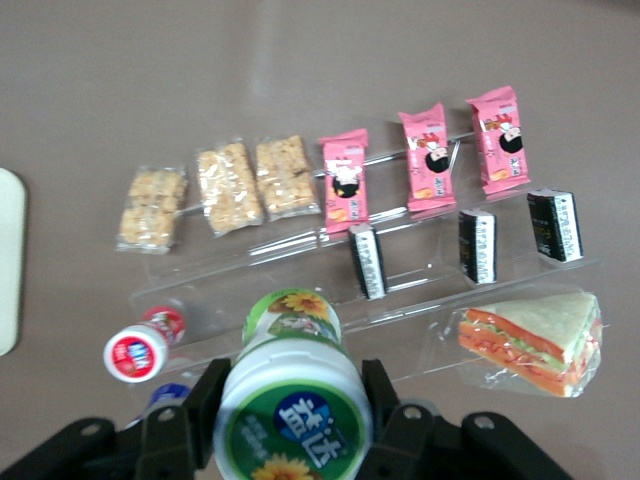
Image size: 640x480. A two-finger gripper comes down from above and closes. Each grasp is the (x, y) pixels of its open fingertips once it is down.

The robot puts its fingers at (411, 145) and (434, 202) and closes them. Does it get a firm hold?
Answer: No

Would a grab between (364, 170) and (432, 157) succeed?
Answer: No

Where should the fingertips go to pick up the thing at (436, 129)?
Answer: [[392, 180], [452, 167]]

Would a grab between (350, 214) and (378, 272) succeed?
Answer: No

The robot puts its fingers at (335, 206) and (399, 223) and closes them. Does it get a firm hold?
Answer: No

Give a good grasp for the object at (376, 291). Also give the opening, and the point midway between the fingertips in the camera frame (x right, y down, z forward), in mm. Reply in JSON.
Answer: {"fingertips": [[342, 263], [388, 254]], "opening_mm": 52, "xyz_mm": [46, 20, 431]}

